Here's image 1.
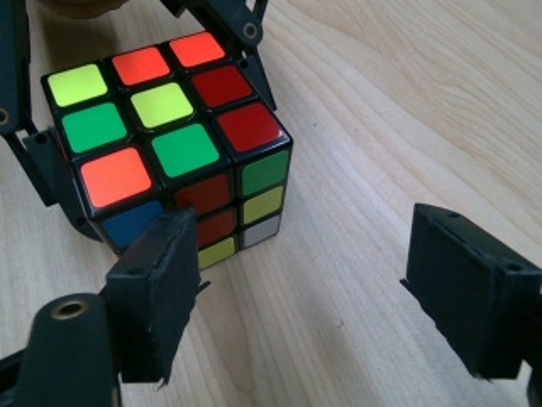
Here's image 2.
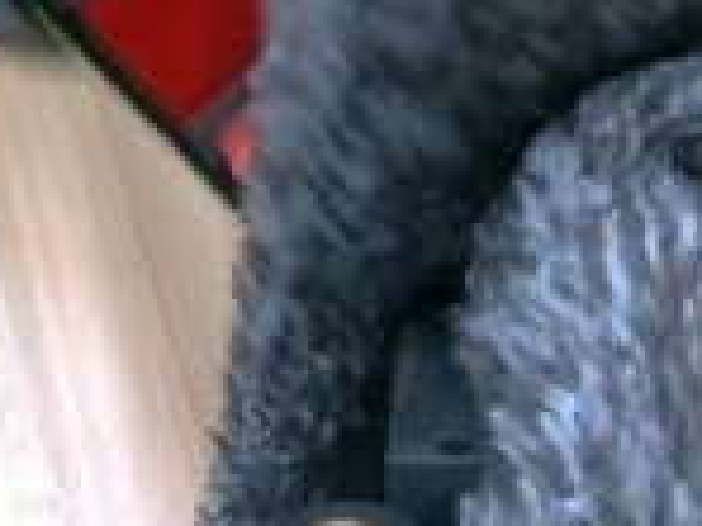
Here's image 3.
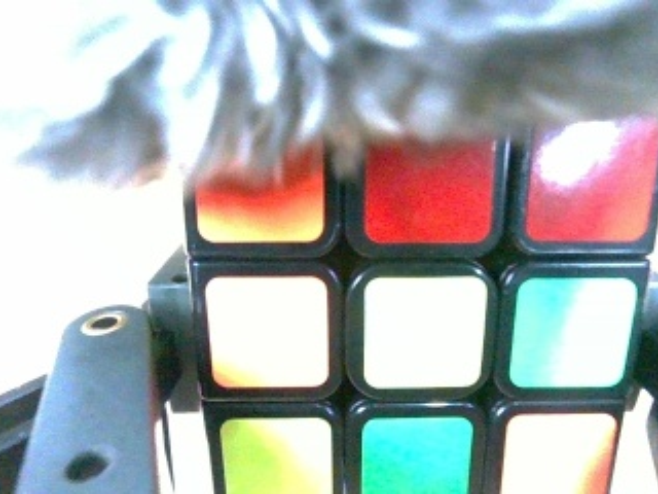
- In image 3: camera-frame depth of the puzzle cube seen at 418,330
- 69 millimeters.
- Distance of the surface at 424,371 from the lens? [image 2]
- 87 millimeters.
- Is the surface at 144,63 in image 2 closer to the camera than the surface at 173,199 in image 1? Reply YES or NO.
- NO.
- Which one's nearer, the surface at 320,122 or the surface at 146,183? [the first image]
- The surface at 146,183.
